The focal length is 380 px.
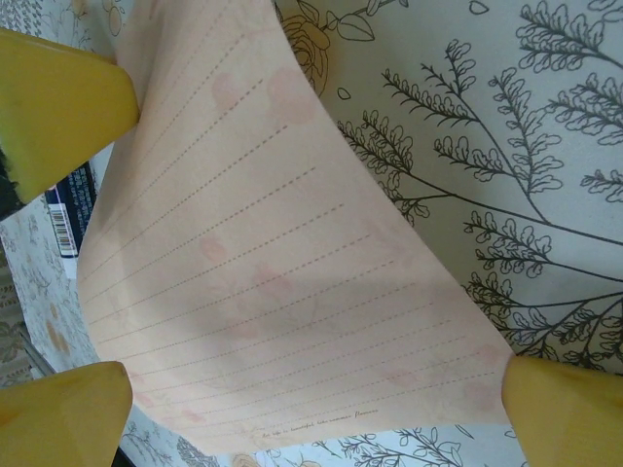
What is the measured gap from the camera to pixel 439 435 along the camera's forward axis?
0.365ft

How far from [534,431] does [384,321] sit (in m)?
0.04

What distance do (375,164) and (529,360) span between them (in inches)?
2.37

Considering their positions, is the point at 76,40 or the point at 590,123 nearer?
the point at 590,123

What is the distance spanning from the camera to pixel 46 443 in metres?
0.07

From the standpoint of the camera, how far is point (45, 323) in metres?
0.45

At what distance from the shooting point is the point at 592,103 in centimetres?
7.0

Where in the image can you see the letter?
(274, 273)

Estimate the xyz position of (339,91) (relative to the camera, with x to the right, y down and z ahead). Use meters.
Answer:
(0.007, -0.039, 0.105)

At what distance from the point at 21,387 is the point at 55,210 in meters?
0.18

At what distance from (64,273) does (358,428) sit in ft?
1.04

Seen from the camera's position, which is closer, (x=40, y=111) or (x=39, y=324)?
(x=40, y=111)

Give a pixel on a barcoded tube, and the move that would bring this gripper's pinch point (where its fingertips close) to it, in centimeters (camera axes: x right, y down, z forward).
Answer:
[67, 219], offset (-15.0, -4.4, 13.4)

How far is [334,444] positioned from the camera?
0.14m

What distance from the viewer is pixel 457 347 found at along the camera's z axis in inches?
3.89

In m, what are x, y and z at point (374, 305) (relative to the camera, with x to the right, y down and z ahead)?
(0.017, 0.020, 0.106)

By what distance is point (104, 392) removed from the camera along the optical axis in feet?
0.27

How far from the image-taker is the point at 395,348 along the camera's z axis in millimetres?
109

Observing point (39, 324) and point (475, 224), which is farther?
point (39, 324)
